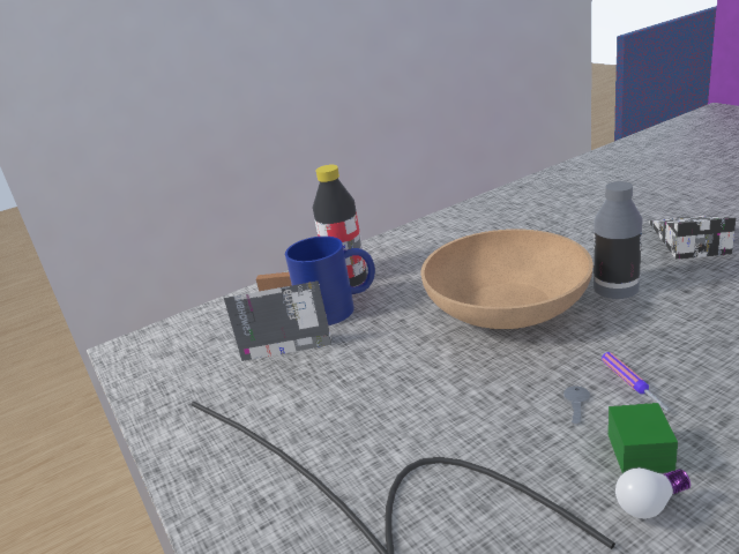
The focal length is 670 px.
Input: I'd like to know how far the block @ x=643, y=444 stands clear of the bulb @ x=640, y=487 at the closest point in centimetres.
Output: Approx. 1.9 cm.
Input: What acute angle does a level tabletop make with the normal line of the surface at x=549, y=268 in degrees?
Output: Approx. 49°.
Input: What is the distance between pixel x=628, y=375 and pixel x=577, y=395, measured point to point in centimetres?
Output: Approx. 5.5 cm.
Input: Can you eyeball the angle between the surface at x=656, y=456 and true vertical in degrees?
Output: Approx. 0°.
